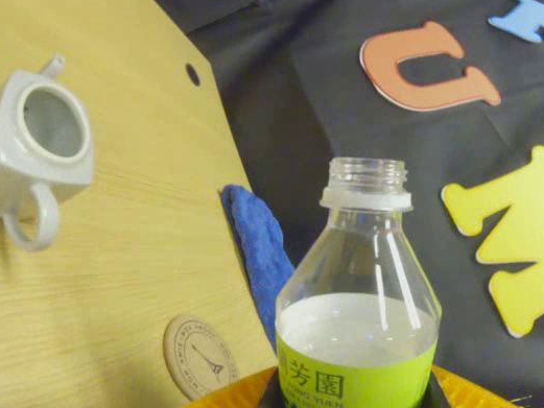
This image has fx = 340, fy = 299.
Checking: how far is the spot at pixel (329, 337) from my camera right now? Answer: 9.3 cm from the camera.
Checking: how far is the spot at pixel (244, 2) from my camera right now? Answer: 83.7 cm from the camera.
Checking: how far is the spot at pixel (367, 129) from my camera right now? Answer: 66.0 cm from the camera.
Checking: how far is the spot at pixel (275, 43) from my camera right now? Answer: 83.7 cm from the camera.
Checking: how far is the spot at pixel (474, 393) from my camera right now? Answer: 8.4 cm from the camera.
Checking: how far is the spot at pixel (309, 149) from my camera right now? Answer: 67.5 cm from the camera.
